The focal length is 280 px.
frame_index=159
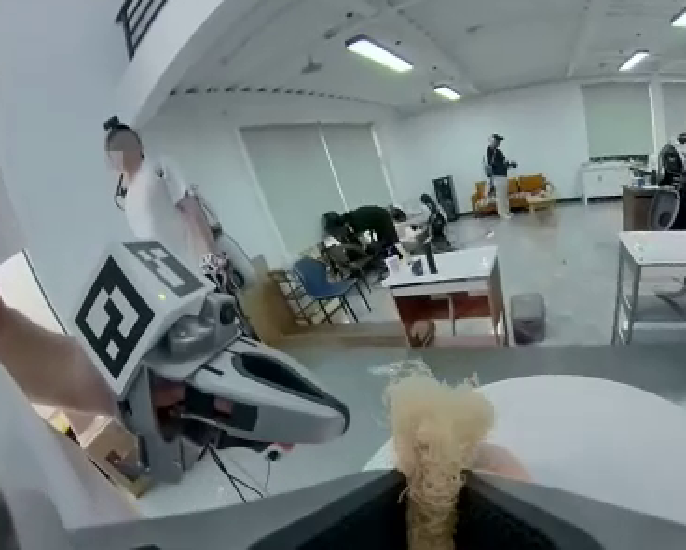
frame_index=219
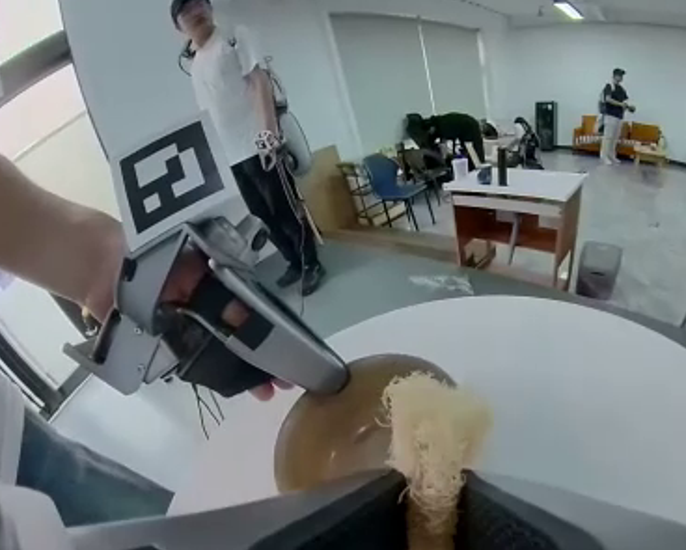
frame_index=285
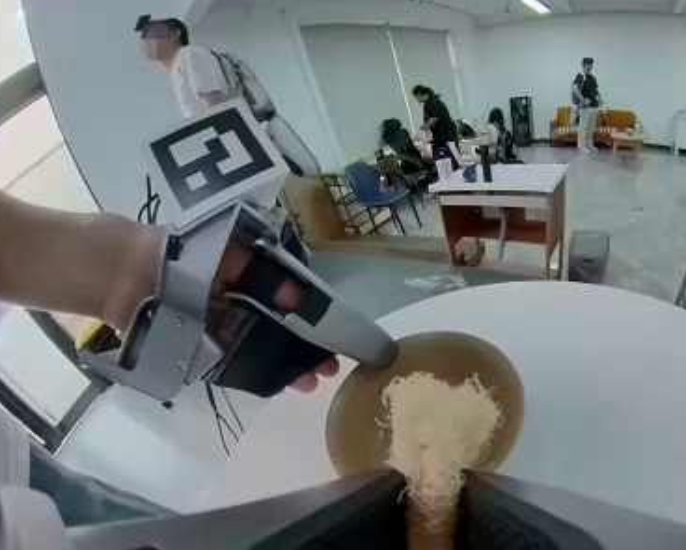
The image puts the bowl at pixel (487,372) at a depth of 0.13m.
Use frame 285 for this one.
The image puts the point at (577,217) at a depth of 2.07m.
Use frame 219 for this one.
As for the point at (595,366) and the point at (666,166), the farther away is the point at (666,166).
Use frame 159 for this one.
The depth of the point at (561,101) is 4.25m.
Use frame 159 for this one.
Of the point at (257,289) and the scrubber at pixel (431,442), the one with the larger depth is the point at (257,289).
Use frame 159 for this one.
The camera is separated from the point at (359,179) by 5.46m.
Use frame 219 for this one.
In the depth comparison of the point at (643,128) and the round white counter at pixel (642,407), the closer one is the round white counter at pixel (642,407).
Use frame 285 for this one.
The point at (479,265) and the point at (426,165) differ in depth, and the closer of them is the point at (479,265).
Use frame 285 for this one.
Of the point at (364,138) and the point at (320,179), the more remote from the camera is the point at (364,138).
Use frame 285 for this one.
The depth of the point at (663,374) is 0.11m.
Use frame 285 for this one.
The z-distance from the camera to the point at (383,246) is 2.40m.
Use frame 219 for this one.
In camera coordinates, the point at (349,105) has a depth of 3.25m.
